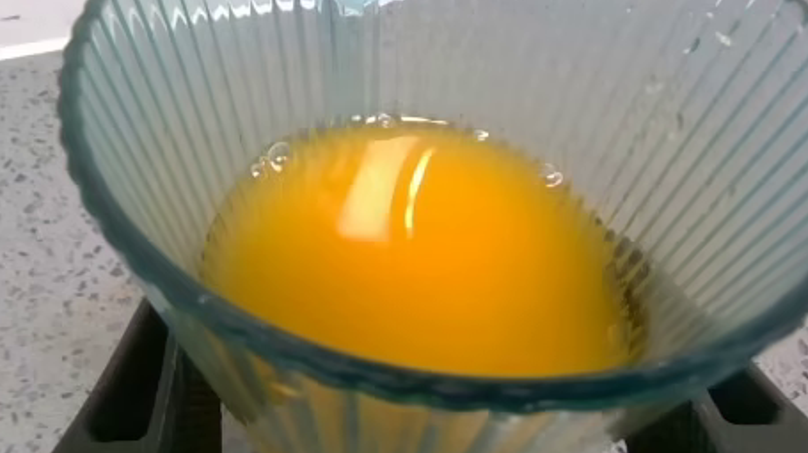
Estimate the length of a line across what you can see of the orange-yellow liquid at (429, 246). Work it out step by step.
Actual size ≈ 7.9 cm
Opposite edges: (223, 208), (613, 281)
Apparent size = √((613 - 223)² + (281 - 208)²) = 397 px
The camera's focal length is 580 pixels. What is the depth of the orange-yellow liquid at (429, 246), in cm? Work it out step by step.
Depth = focal length · actual size / apparent size = 580 · 7.9 / 397 = 11.5 cm
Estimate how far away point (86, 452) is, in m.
0.074
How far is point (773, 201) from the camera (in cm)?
7.9
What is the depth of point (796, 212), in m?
0.074
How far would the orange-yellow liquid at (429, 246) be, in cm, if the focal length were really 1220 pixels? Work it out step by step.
Depth = focal length · actual size / apparent size = 1220 · 7.9 / 397 = 24.3 cm
